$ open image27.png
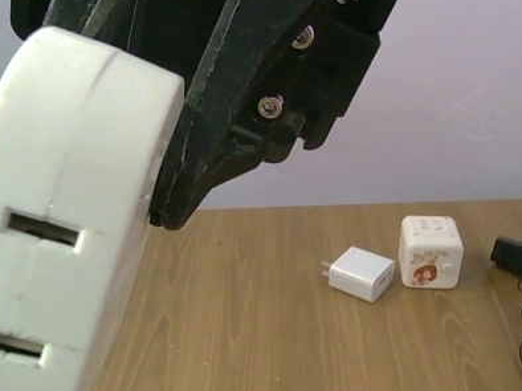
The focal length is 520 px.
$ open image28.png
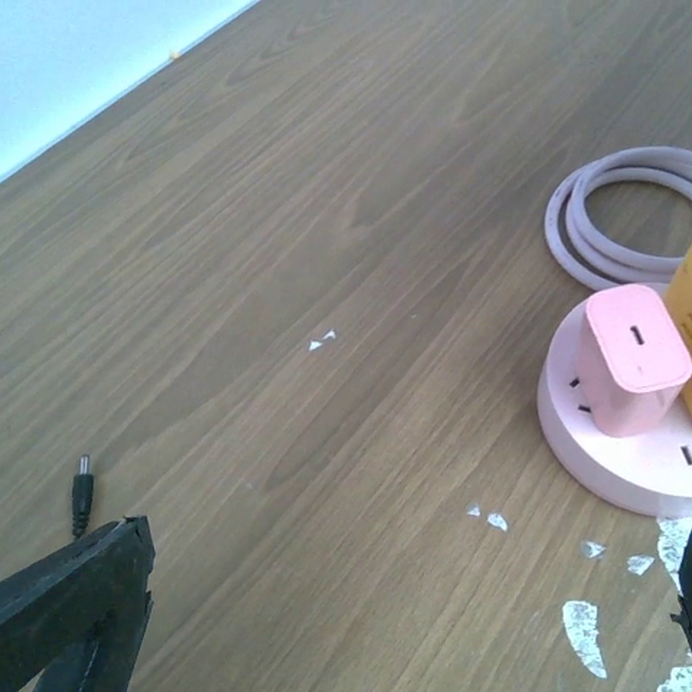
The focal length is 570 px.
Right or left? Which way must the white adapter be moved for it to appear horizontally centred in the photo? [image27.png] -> left
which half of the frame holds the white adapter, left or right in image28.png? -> right
